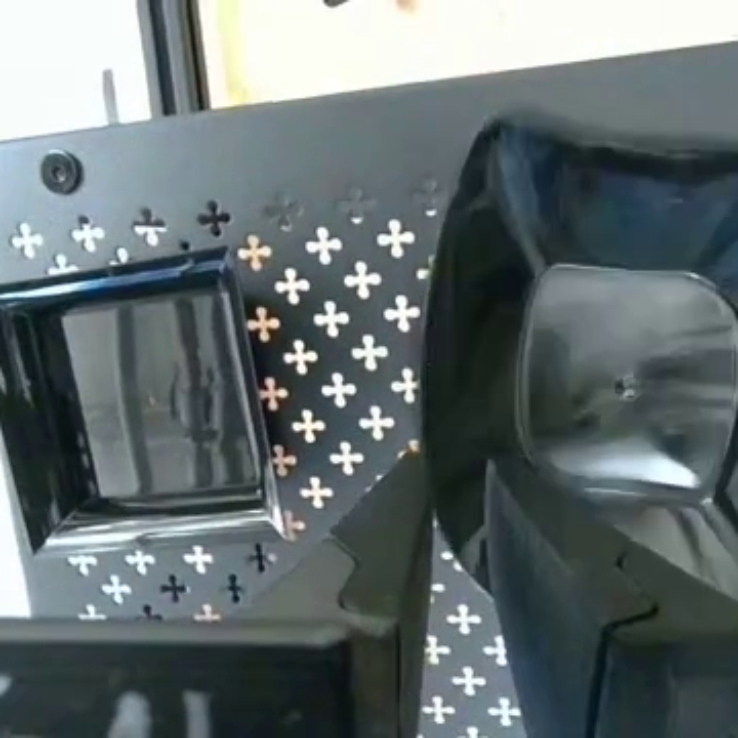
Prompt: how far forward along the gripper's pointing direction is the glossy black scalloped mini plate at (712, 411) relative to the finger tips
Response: Something like 3 centimeters.

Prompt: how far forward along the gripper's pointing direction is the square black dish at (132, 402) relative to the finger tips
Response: Something like 5 centimeters.

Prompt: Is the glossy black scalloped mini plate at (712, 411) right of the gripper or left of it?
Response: Right, no doubt.

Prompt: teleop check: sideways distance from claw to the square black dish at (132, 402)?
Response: 8 centimeters left, roughly.

